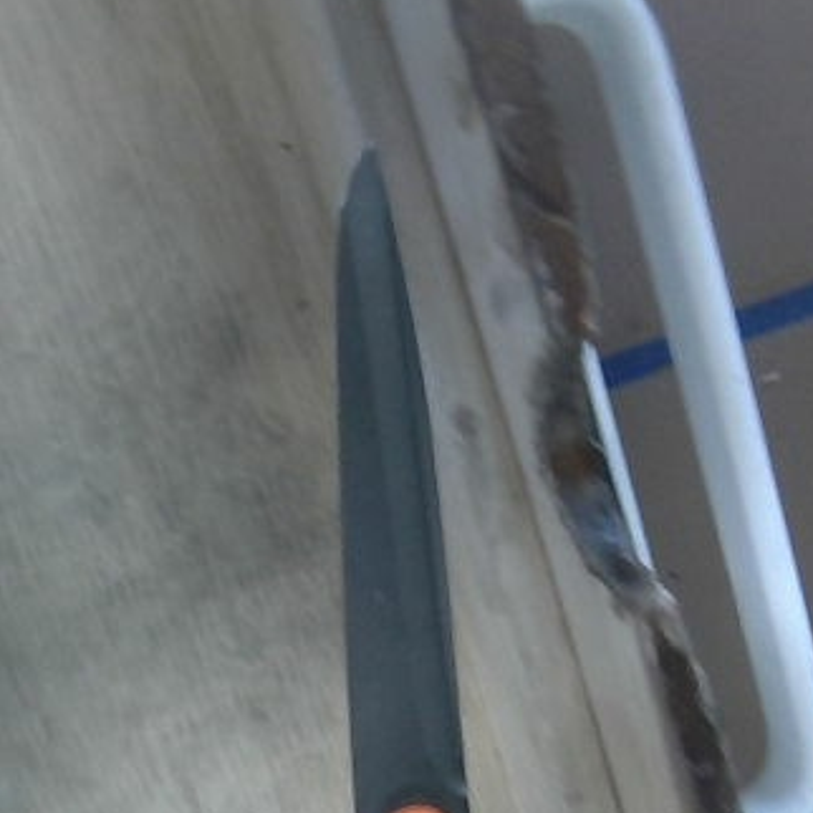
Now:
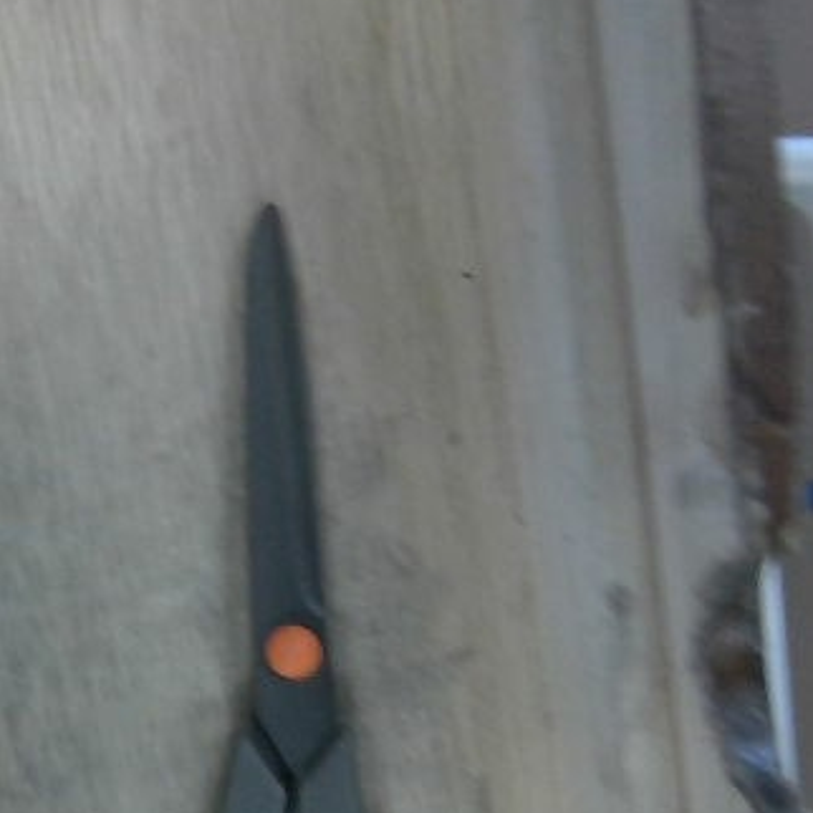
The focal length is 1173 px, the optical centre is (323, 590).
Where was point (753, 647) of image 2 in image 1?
[589, 442]
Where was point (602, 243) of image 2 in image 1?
[393, 77]
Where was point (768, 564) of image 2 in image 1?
[581, 353]
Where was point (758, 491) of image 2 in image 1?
[550, 280]
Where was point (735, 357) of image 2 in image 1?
[513, 155]
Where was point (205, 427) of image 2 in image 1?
[65, 323]
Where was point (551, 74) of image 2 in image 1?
out of view
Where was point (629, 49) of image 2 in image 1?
out of view
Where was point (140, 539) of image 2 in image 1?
[20, 438]
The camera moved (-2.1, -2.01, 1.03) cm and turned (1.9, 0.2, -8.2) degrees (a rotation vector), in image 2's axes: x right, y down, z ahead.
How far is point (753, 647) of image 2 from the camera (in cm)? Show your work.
In image 1: (589, 442)
Lens distortion: small
Corrected for the turn = (589, 442) rotated by (-1.9, -0.2, 8.2) degrees = (599, 520)
Parallax in x = 599 - 753 = -154 px
Pixels from centre = 599 - 323 = 276 px
Depth = (focal length * move right - pixels from centre * move ahead) / parallax = (1173 * (-2.1) - 276 * 1.03) / (-154) = (-2463.3 - 284.28) / (-154) = -2747.58 / (-154) = 17.8 cm
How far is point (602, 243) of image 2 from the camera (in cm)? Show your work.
In image 1: (393, 77)
Lens distortion: small
Corrected for the turn = (393, 77) rotated by (-1.9, -0.2, 8.2) degrees = (457, 137)
Parallax in x = 457 - 602 = -145 px
Pixels from centre = 457 - 323 = 134 px
Depth = (focal length * move right - pixels from centre * move ahead) / parallax = (1173 * (-2.1) - 134 * 1.03) / (-145) = (-2463.3 - 138.02) / (-145) = -2601.32 / (-145) = 17.9 cm
